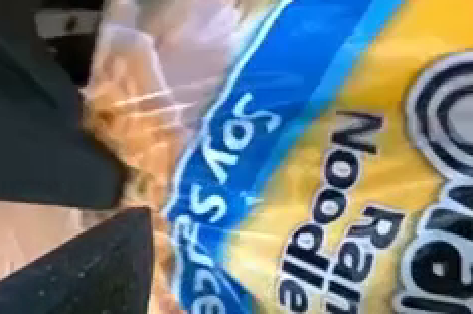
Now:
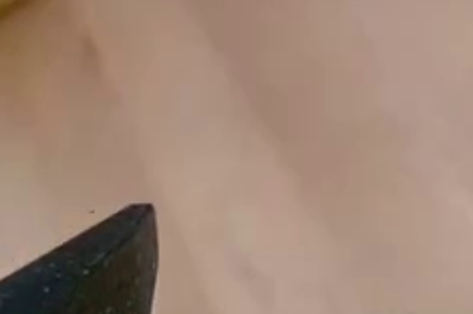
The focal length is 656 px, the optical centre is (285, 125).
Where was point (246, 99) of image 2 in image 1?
hidden
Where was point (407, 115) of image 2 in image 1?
hidden
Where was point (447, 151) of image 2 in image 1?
hidden
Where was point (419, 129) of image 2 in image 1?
hidden
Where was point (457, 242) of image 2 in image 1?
hidden
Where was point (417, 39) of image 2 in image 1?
out of view
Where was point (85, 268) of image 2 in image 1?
on the gripper
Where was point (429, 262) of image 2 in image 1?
hidden
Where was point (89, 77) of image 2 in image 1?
hidden
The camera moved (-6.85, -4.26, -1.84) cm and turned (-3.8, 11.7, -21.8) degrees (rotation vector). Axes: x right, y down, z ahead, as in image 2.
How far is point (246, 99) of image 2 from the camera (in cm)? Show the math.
Same point in image 1: hidden, so can't triangulate
Depth ≈ 25.9 cm
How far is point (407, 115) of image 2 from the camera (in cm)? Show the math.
Same point in image 1: hidden, so can't triangulate
Depth ≈ 23.0 cm
